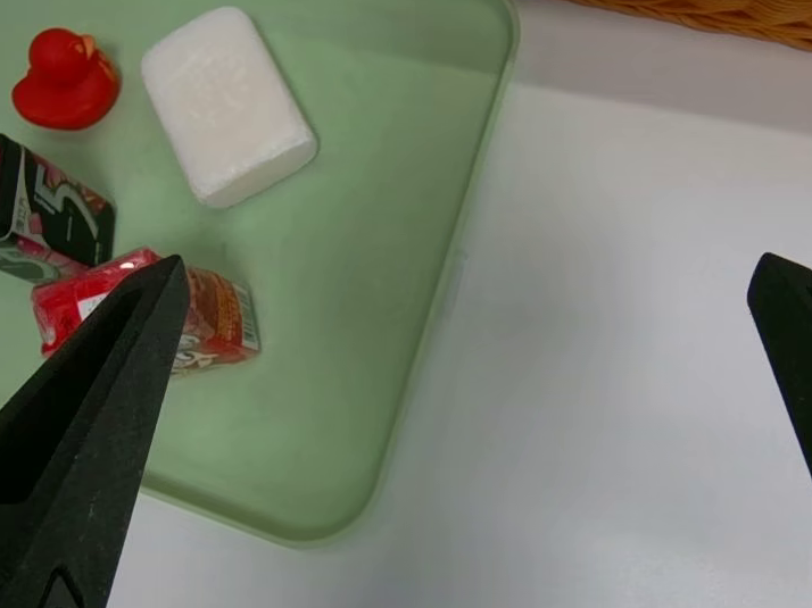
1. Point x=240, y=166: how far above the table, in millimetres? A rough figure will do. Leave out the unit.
28
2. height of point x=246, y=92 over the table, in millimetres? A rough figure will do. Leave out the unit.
29
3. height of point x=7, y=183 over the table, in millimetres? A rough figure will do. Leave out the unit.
78
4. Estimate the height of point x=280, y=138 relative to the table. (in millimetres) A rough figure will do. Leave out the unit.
28
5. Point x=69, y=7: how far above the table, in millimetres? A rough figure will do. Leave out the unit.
0
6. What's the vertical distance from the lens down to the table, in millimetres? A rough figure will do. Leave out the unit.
313
